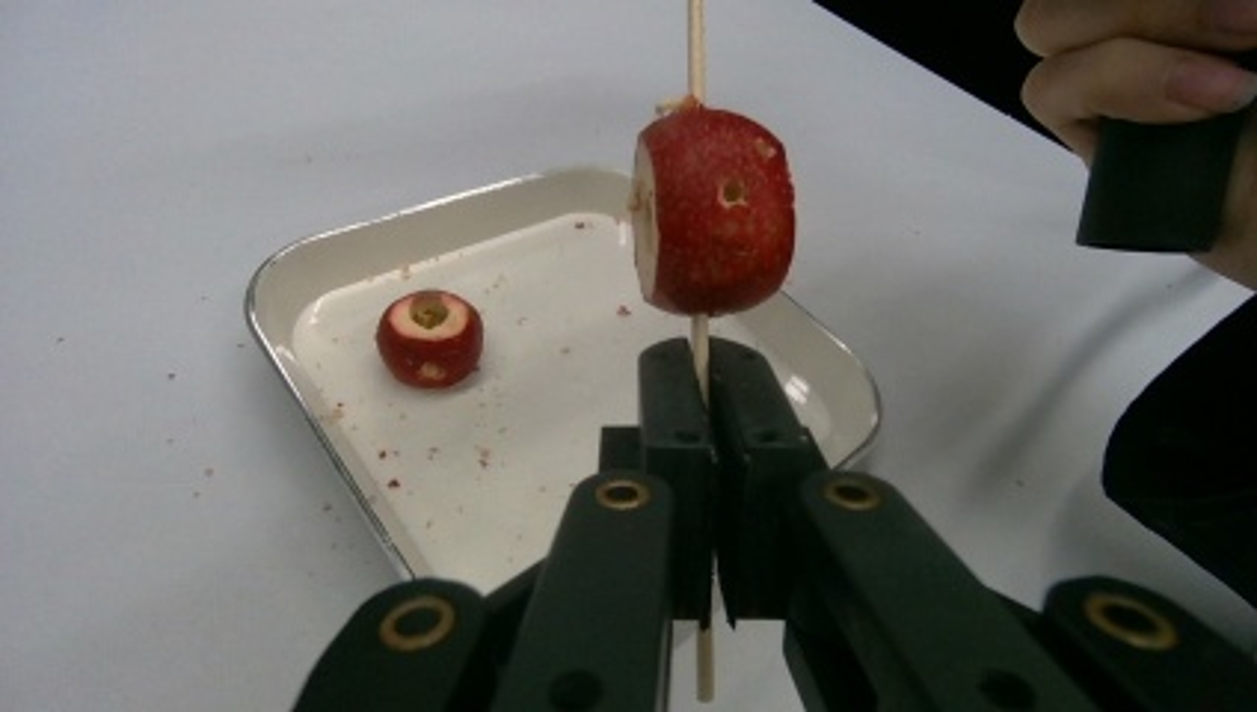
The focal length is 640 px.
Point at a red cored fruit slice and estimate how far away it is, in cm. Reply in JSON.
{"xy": [431, 333], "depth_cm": 17.7}
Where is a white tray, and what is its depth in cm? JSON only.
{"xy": [463, 458], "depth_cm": 17.4}
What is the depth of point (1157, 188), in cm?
13.2
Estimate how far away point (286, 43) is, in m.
0.304
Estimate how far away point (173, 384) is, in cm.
17.3
